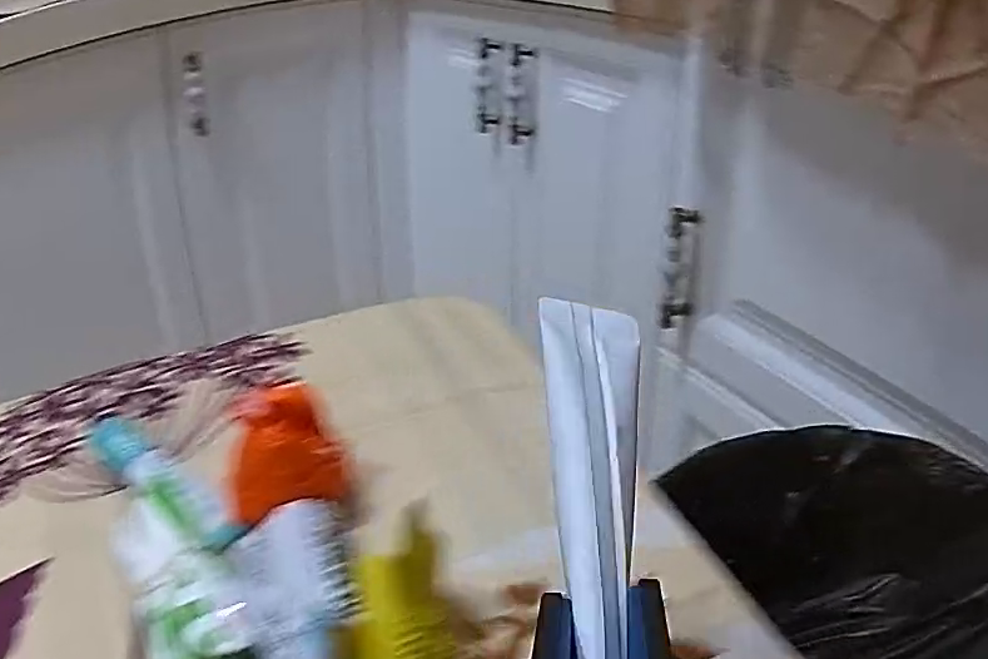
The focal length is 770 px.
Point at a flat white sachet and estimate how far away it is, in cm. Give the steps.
Position in the image: (591, 450)
Opposite edges: (554, 502), (635, 494)
Span in the image = sqrt((635 - 554)^2 + (502 - 494)^2) = 81 px
True span ≈ 1.5 cm
Depth = focal length * true span / span in the image = 770 * 1.5 / 81 = 14.3 cm
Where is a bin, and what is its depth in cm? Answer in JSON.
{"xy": [939, 588], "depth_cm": 41.4}
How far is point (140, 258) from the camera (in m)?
0.924
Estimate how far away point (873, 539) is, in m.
0.450
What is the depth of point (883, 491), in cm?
43.7
